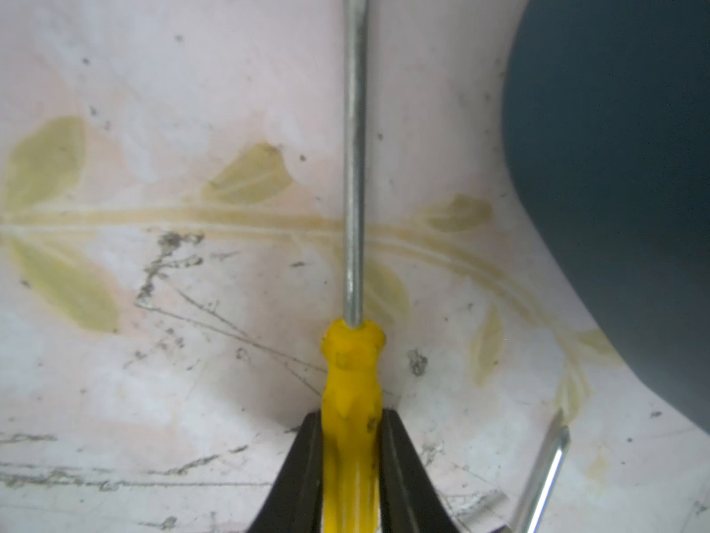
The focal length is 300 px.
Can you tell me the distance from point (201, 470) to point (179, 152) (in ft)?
0.30

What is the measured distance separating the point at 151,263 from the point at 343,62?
0.07 m

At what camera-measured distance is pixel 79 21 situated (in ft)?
0.20

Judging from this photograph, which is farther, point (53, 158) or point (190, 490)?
point (190, 490)

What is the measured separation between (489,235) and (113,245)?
100mm

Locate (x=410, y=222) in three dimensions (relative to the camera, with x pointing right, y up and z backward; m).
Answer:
(0.015, 0.012, -0.083)

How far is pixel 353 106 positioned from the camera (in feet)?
0.23

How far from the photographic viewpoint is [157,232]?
0.07m

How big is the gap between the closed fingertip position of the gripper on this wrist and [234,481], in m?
0.04

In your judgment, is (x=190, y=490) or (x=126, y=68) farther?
(x=190, y=490)

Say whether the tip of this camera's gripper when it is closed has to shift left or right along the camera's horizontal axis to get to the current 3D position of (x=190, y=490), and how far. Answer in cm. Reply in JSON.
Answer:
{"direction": "left", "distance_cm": 5.2}

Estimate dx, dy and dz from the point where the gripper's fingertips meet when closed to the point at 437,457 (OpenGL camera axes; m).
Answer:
(0.031, -0.016, -0.013)

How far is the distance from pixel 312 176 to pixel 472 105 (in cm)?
4.4

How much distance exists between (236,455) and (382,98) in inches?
4.25

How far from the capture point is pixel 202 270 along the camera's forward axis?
0.256ft

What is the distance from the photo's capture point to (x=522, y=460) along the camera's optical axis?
0.382ft

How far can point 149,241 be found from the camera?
0.243 feet

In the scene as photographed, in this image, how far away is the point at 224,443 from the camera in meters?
0.10

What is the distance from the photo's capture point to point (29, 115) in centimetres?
6.3

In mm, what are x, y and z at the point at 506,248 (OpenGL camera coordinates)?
(45, 5, -89)

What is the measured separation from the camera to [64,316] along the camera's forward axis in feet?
0.25

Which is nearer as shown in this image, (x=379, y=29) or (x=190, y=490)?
(x=379, y=29)

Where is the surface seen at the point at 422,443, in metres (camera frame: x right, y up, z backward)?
(0.024, -0.058, -0.107)

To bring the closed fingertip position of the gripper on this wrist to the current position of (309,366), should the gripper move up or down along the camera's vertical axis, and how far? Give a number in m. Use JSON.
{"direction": "up", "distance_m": 0.020}

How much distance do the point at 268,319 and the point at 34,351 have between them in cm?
6.1
